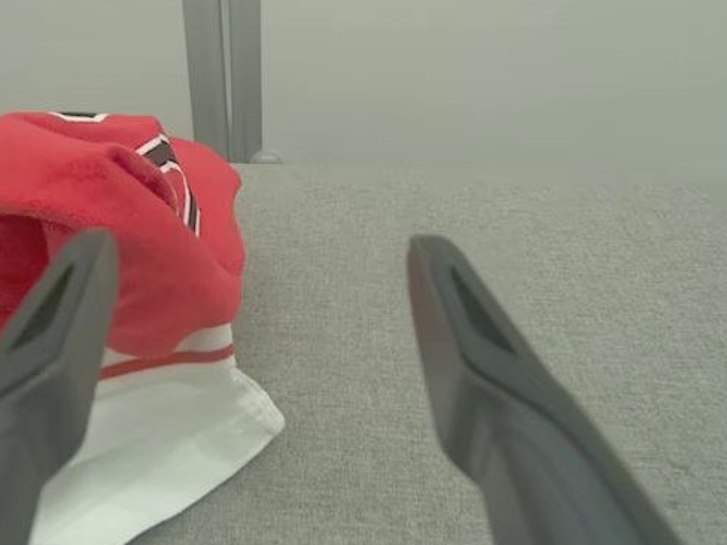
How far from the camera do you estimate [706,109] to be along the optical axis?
73.8cm

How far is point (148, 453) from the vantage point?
0.767 feet

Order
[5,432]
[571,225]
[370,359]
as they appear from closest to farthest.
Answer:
1. [5,432]
2. [370,359]
3. [571,225]

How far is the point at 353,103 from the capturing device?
73.4cm

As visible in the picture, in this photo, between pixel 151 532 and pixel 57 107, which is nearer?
pixel 151 532

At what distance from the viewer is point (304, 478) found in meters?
0.251

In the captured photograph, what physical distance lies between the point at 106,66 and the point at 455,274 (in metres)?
0.698

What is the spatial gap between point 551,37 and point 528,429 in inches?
26.68

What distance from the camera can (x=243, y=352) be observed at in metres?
0.297

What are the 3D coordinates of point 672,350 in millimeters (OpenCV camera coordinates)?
(122, 30, 324)

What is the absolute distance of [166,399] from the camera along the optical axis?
0.739 ft

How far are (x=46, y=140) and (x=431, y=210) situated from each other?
0.266 m

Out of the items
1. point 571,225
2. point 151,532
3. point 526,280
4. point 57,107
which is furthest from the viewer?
point 57,107

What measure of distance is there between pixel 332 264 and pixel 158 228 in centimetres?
18.2

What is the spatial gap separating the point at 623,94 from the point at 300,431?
0.578 metres

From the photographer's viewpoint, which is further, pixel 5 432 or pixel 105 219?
pixel 105 219

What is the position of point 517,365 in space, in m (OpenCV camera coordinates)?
(0.017, 0.010, 0.088)

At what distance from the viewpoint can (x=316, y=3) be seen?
0.678m

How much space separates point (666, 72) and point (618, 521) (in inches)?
28.56

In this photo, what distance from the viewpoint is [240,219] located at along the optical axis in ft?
1.281

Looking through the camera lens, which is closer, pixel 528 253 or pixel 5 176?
pixel 5 176

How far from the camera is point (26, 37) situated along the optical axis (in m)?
0.691

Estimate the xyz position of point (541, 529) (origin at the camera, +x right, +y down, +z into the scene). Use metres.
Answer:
(0.016, 0.023, 0.072)
